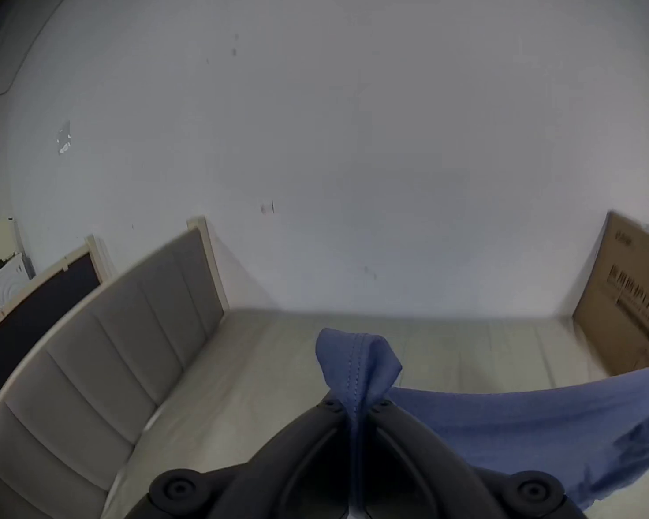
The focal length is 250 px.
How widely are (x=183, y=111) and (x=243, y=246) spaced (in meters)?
0.539

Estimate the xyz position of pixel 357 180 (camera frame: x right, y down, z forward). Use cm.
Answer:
(9.0, -22.9, 69.6)

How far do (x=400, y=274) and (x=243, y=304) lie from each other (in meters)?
0.627

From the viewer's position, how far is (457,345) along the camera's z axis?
2.206 feet

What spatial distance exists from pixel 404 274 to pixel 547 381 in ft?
1.900

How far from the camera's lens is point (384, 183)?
68.4 cm

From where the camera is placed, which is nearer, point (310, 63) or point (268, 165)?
point (310, 63)

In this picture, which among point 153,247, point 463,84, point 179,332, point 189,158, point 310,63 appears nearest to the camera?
point 463,84

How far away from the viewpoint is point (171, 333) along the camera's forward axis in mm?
647

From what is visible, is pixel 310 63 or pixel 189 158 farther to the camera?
pixel 189 158

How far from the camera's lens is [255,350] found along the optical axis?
0.745 m

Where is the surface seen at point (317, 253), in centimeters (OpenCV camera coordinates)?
(-2.4, -1.9, 82.4)

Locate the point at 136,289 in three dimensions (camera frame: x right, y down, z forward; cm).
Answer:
(-49.5, 6.3, 53.9)

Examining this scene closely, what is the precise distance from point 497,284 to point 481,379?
0.354m

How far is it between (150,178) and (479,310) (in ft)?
4.471

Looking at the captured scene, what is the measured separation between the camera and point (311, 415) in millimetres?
82

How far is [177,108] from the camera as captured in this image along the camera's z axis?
693 millimetres

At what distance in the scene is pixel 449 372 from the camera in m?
0.584

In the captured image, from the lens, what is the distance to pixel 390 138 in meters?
0.625

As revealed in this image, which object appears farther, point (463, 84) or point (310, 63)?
point (310, 63)

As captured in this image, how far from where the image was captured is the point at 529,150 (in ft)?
1.724

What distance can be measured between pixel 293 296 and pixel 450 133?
2.451 feet

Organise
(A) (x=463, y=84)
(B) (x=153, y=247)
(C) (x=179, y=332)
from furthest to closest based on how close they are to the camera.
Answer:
(B) (x=153, y=247)
(C) (x=179, y=332)
(A) (x=463, y=84)
